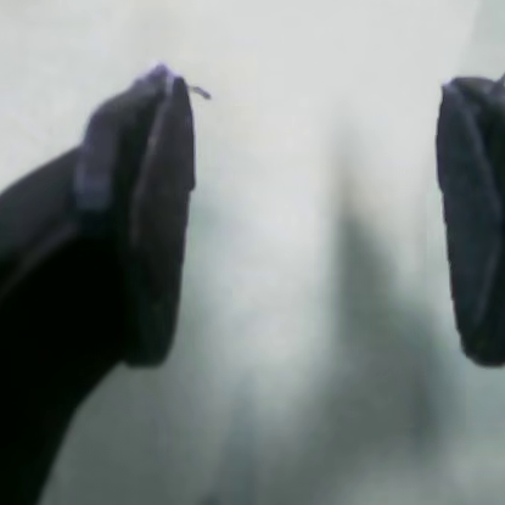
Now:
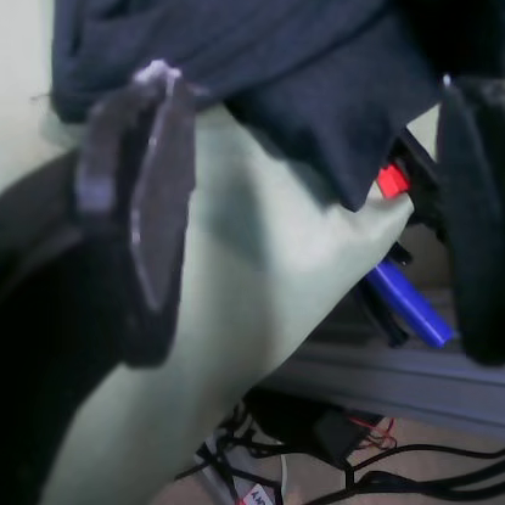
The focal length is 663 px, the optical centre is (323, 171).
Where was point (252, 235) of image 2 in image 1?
out of view
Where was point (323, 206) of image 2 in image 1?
out of view
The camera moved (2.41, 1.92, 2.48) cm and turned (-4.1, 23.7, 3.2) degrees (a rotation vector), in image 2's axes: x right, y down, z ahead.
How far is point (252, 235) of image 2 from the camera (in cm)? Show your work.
Match in image 1: out of view, so can't triangulate
Depth ~ 20.4 cm
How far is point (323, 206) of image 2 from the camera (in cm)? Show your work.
Match in image 1: out of view, so can't triangulate
Depth ~ 22.0 cm
